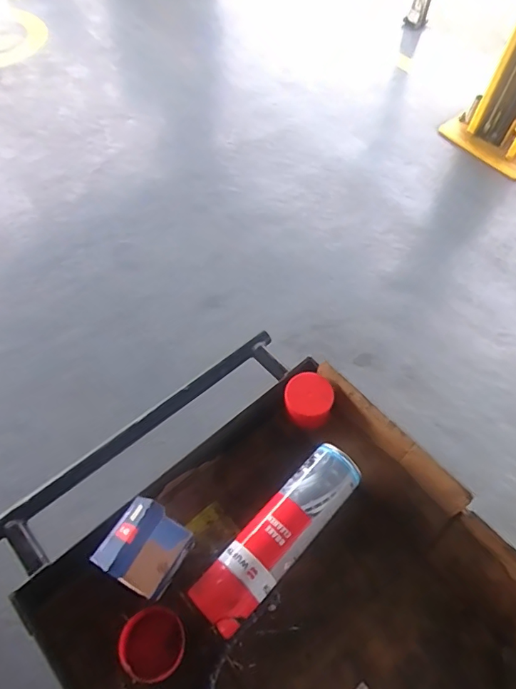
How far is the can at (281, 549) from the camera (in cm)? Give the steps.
Opposite edges: (348, 456), (205, 618)
Actual span ~ 25.4 cm
Span in the image = sqrt((348 - 205)**2 + (618 - 456)**2) = 216 px
Focal length ~ 480 px
Depth = focal length * actual span / span in the image = 480 * 25.4 / 216 = 56.4 cm
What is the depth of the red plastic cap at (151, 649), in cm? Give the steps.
Opposite edges: (151, 605), (151, 684)
Actual span ~ 8.5 cm
Span in the image = 684 - 605 = 79 px
Depth = focal length * actual span / span in the image = 480 * 8.5 / 79 = 51.6 cm
